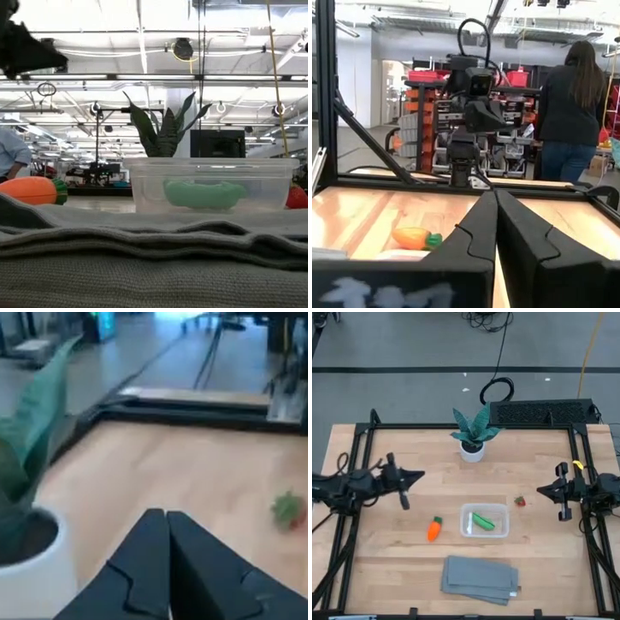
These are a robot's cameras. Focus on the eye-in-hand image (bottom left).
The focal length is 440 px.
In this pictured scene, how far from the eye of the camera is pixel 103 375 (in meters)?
3.937

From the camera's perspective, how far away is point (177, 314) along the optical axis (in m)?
5.487

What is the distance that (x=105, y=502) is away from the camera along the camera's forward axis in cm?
55.3

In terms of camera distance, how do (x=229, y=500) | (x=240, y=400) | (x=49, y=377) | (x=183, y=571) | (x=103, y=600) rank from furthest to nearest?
(x=240, y=400)
(x=229, y=500)
(x=49, y=377)
(x=183, y=571)
(x=103, y=600)

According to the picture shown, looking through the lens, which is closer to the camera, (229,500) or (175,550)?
(175,550)

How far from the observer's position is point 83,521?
519 mm

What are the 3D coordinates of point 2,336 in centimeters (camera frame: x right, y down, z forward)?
(-169.1, -143.3, 475.9)

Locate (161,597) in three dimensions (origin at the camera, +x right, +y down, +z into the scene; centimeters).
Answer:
(0.1, 2.0, 6.6)

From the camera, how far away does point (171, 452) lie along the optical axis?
2.193 feet

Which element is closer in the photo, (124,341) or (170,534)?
(170,534)

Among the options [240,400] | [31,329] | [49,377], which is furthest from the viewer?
[31,329]

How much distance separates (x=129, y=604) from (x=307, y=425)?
2.192ft

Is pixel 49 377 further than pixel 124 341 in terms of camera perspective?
No

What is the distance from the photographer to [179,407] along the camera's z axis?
789 millimetres

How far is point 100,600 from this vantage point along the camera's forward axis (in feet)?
0.208

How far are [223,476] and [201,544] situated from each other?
0.512 meters

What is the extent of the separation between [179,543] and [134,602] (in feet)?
0.085

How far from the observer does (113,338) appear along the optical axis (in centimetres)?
510.4

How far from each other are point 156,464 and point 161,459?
17mm

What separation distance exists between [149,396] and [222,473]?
0.316m

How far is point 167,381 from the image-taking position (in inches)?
143.32

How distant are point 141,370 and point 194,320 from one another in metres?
1.816

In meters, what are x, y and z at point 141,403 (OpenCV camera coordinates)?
(-0.024, -0.116, 0.816)
